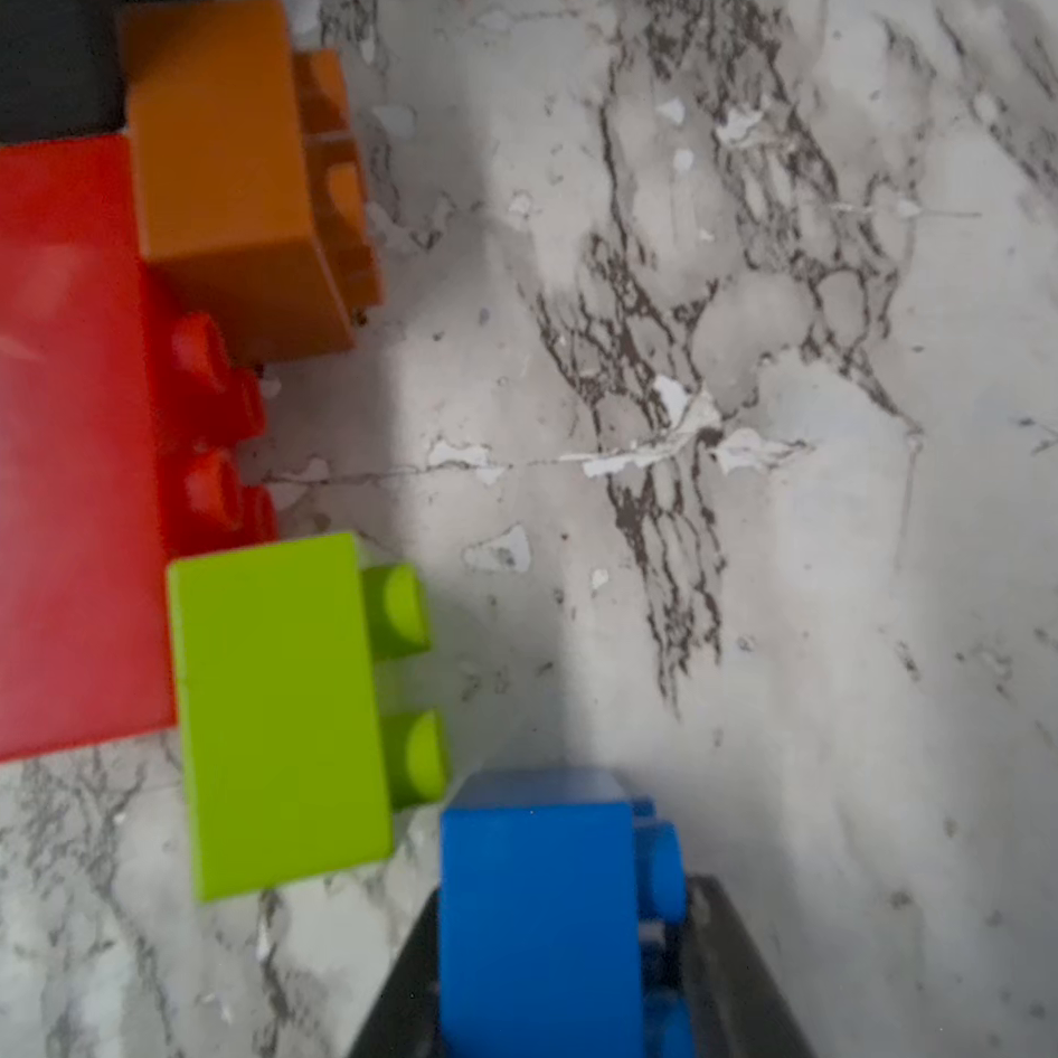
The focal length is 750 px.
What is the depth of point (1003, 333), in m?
0.128
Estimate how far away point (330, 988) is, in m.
0.099
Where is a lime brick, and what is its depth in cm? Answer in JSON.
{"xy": [299, 770], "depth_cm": 7.4}
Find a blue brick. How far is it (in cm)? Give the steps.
Location: (560, 867)
Endpoints: (439, 979), (644, 971)
Span in the image = sqrt((644 - 439)**2 + (979 - 971)**2) = 205 px
Real span ~ 2.1 cm
Distance from the camera = focal length * real span / span in the image = 750 * 2.1 / 205 = 7.7 cm
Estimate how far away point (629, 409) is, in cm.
11.9
